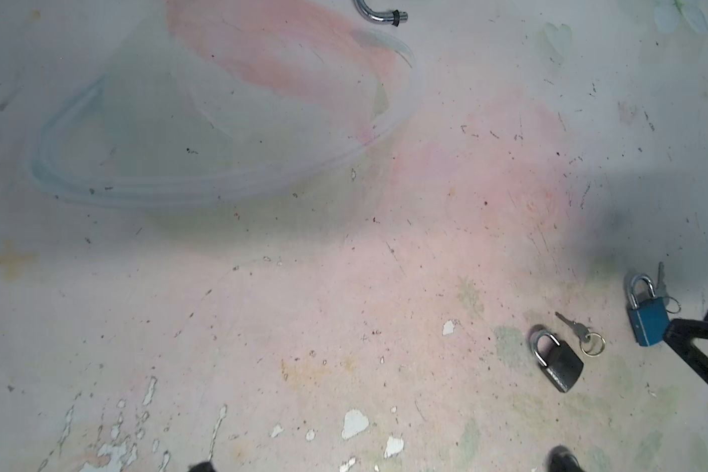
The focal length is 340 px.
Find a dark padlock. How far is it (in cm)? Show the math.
Location: (561, 363)
Edge pixels: (532, 332), (575, 381)
Apparent size = √((575 − 532)² + (381 − 332)²) = 65 px
Actual size ≈ 5.4 cm
Distance from the camera = focal length × actual size / apparent size = 340 × 5.4 / 65 = 28.2 cm
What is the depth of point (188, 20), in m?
0.236
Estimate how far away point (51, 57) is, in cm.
21.2
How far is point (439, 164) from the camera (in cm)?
28.2
